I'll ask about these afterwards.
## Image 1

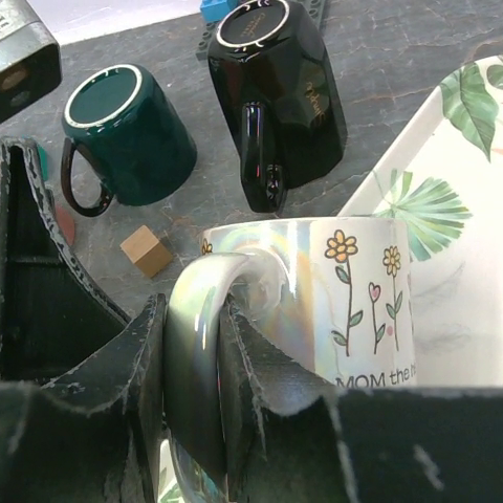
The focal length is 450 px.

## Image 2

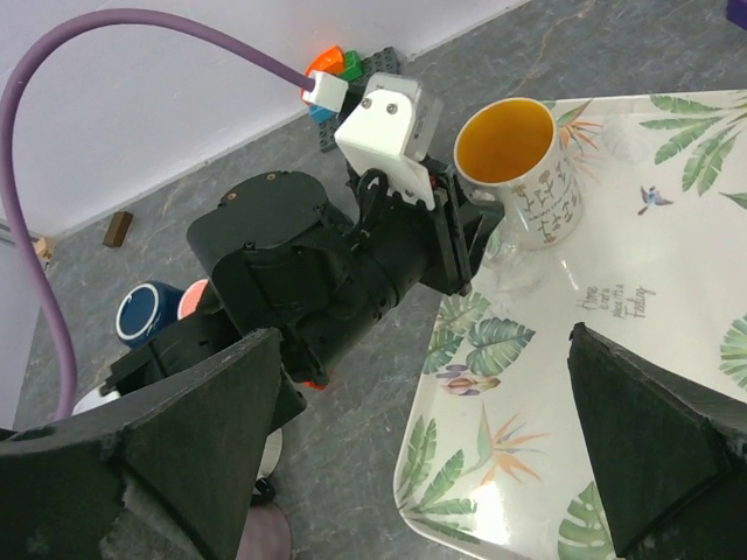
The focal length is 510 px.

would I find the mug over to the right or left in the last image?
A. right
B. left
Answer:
A
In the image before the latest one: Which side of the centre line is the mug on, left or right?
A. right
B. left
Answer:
B
